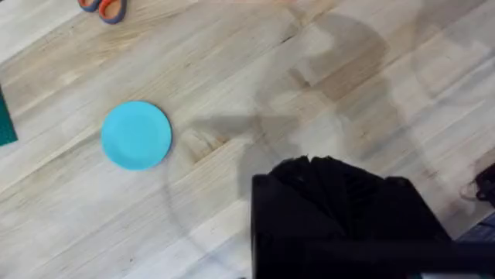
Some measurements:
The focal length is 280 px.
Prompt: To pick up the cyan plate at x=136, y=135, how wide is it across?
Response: Around 4.7 inches across.

